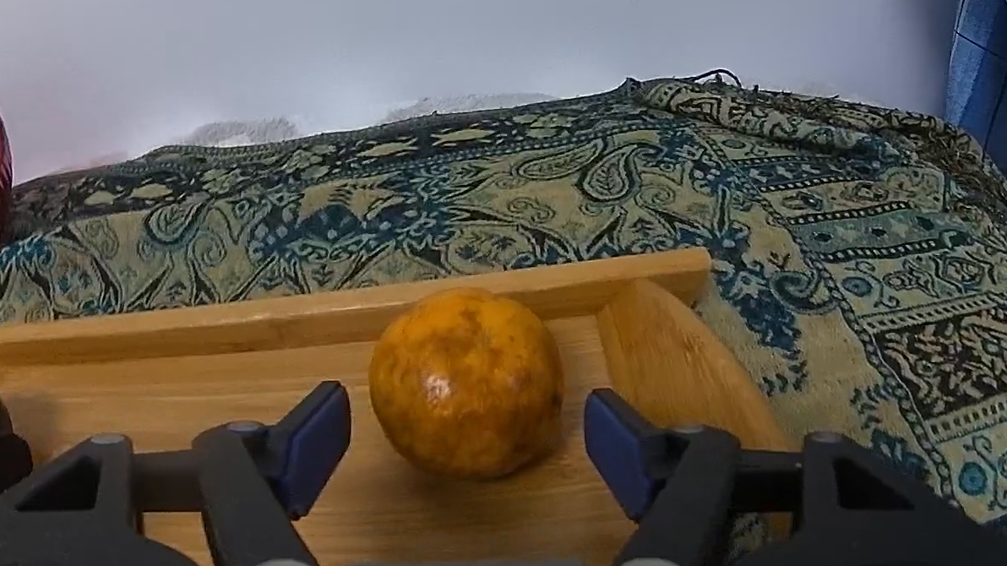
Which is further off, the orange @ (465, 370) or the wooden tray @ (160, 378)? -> Between the orange @ (465, 370) and the wooden tray @ (160, 378), the greater distance from the camera belongs to the wooden tray.
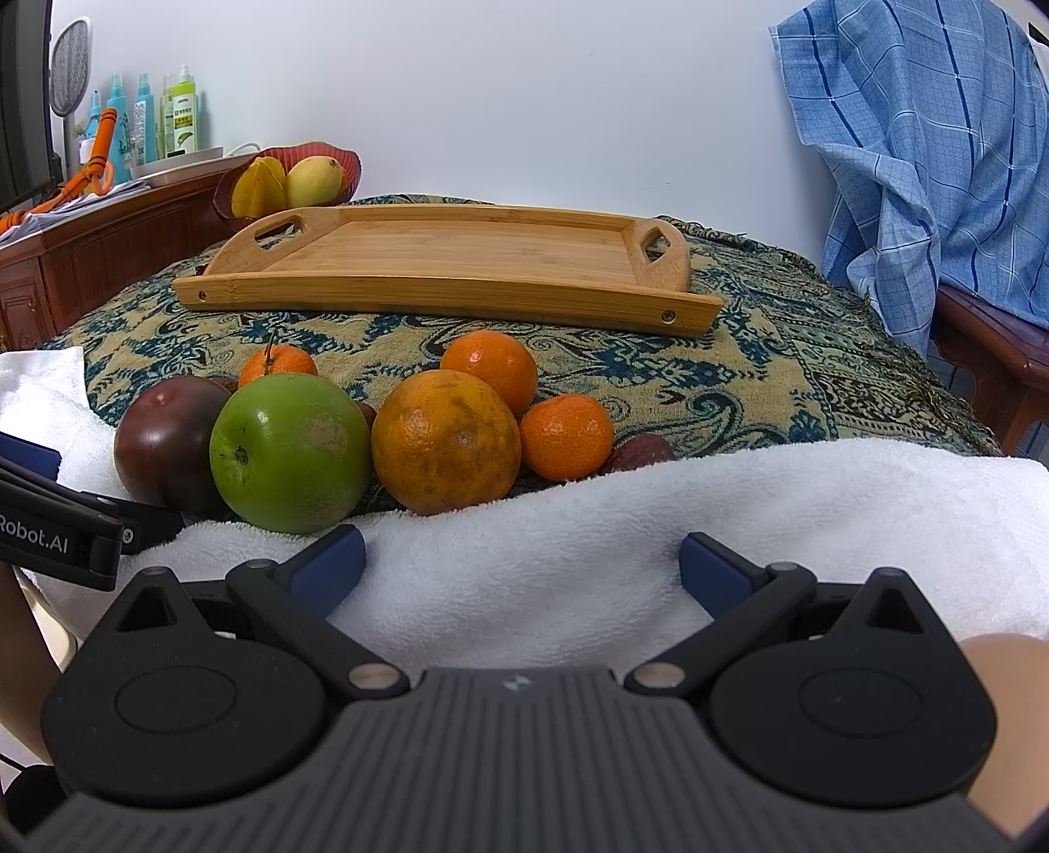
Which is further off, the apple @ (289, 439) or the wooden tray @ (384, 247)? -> Between the apple @ (289, 439) and the wooden tray @ (384, 247), the greater distance from the camera belongs to the wooden tray.
